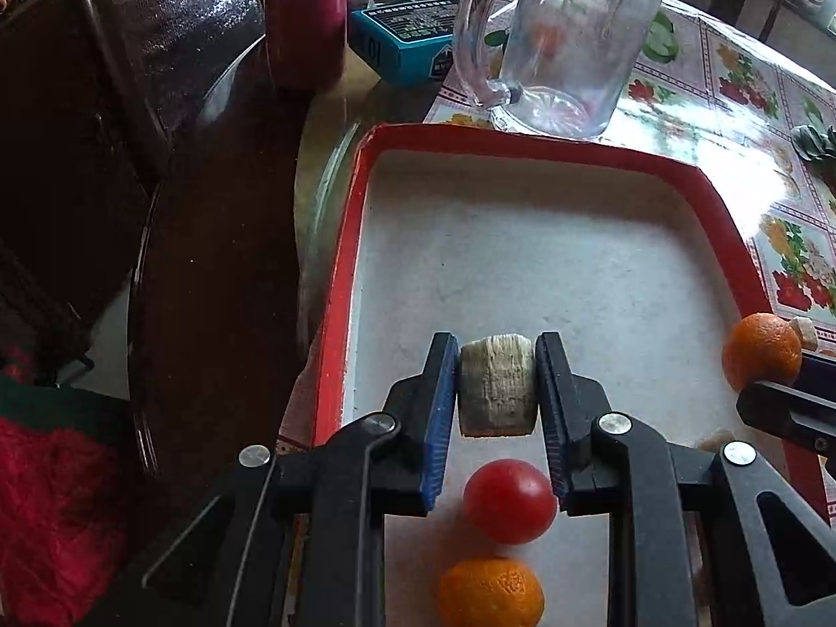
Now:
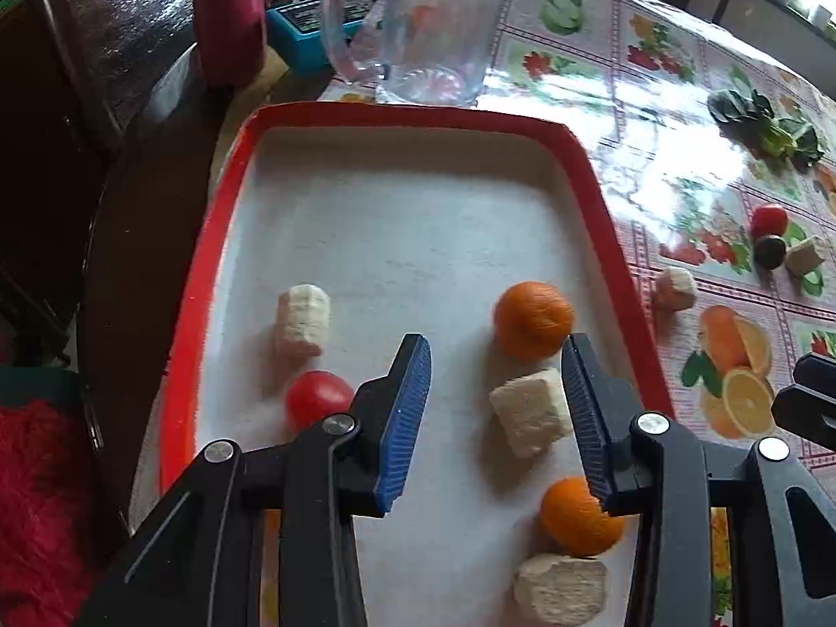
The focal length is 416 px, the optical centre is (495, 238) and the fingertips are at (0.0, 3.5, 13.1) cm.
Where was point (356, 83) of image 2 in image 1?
[481, 105]
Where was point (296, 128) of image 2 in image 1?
[417, 152]
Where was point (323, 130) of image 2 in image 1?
[447, 157]
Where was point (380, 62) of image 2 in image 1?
[507, 84]
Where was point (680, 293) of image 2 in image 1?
[807, 343]
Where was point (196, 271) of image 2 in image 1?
[329, 310]
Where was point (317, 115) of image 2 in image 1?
[442, 140]
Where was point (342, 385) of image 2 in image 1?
[537, 473]
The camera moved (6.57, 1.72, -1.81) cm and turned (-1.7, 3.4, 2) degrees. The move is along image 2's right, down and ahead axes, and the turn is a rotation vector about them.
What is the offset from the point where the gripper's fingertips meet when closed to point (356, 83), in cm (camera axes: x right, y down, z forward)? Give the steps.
Match in image 1: (481, 105)
Lens distortion: too large to triangulate
Estimated depth ~ 24.6 cm
Right of the camera ~ -9.0 cm
Down from the camera ~ -10.1 cm
Offset = (right, down, depth) - fingertips = (-9.0, -10.1, 24.6) - (0.0, 3.5, 13.1) = (-9.0, -13.6, 11.5) cm
If I closed now, would that point be between the fingertips? no
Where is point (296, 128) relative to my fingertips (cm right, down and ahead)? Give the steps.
Match in image 1: (417, 152)
Lens distortion: too large to triangulate
Estimated depth ~ 23.1 cm
Right of the camera ~ -12.3 cm
Down from the camera ~ -6.8 cm
Offset = (right, down, depth) - fingertips = (-12.3, -6.8, 23.1) - (0.0, 3.5, 13.1) = (-12.3, -10.3, 10.0) cm
If I closed now, would that point be between the fingertips? no
